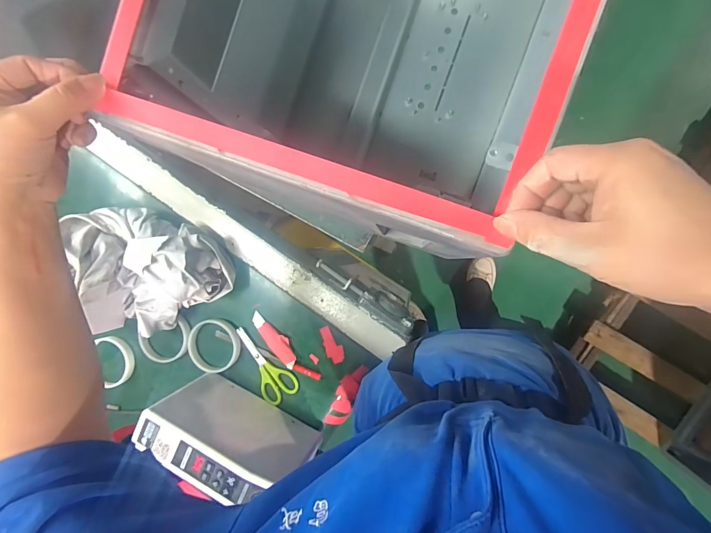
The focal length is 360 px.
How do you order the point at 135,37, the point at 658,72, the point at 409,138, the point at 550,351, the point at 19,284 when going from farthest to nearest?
the point at 658,72, the point at 409,138, the point at 550,351, the point at 135,37, the point at 19,284

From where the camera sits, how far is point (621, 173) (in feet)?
0.504

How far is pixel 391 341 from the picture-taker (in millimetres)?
533

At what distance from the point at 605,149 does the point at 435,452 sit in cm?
19.4

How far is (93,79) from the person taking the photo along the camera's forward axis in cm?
24.8

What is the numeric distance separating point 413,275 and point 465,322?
0.781 feet

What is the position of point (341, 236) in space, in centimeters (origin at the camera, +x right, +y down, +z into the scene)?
(-2.1, -4.4, 54.9)

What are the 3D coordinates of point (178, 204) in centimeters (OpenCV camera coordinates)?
(-28.5, -9.9, 58.7)

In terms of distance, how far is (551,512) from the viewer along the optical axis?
192 millimetres

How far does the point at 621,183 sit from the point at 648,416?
4.240 feet

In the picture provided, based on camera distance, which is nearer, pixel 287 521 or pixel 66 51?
pixel 287 521

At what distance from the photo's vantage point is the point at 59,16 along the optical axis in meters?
0.315

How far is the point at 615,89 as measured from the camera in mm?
1145

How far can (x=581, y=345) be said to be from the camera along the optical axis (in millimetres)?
1131

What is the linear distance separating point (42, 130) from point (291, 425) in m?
0.464

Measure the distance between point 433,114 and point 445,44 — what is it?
0.100 m

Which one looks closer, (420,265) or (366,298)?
(366,298)

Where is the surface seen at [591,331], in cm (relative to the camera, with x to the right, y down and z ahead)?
(71.9, 19.8, 111.3)

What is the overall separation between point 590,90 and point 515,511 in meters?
1.377

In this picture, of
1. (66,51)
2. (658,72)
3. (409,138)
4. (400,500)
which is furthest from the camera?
(658,72)

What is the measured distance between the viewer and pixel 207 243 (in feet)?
1.747

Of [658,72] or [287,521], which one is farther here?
[658,72]

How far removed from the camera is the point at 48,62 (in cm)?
24.3
